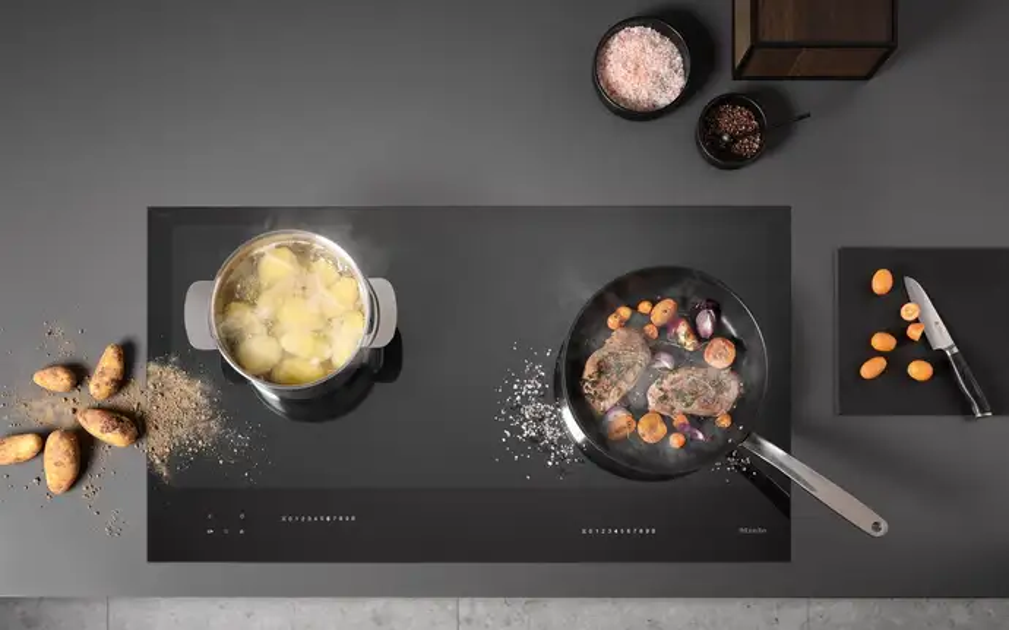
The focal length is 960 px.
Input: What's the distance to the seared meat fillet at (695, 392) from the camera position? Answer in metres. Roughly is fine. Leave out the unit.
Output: 1.3
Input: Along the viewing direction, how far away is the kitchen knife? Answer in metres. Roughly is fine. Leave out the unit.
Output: 1.4
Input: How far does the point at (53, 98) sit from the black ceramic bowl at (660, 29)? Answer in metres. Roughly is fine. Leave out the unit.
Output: 0.9
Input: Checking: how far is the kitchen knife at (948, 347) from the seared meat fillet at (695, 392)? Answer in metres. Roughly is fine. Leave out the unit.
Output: 0.4
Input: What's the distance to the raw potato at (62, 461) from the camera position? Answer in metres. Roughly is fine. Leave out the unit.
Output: 1.4
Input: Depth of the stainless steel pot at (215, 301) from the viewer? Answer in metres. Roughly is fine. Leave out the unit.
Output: 1.2
